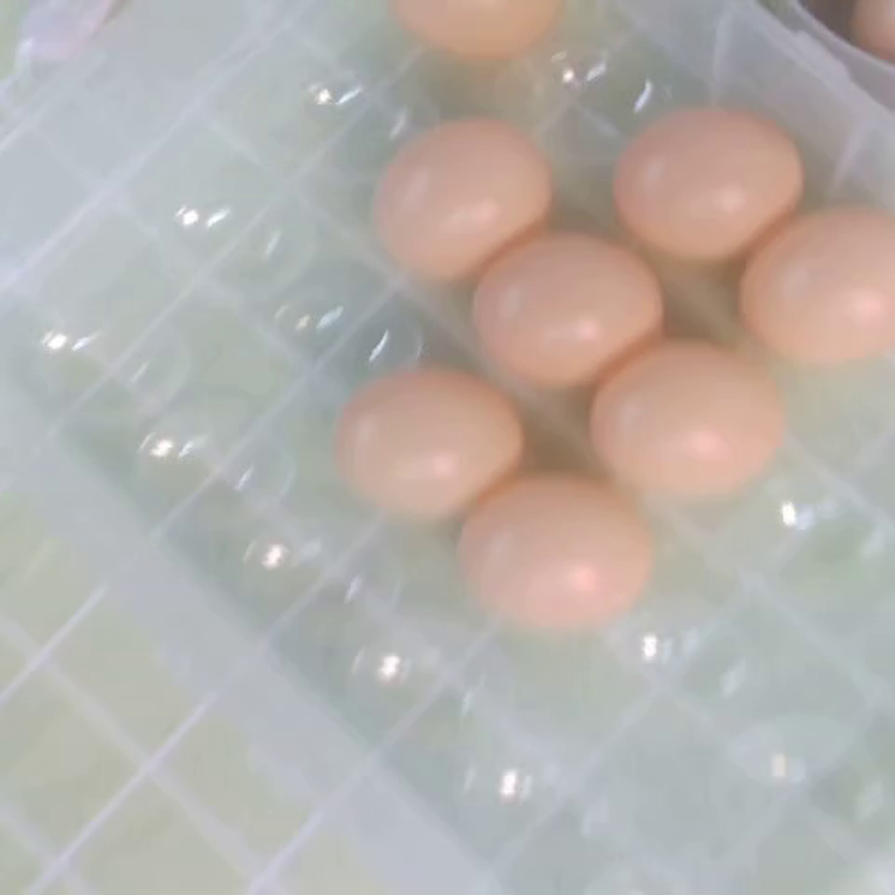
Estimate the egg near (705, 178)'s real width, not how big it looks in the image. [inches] 1.9
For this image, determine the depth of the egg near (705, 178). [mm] 316
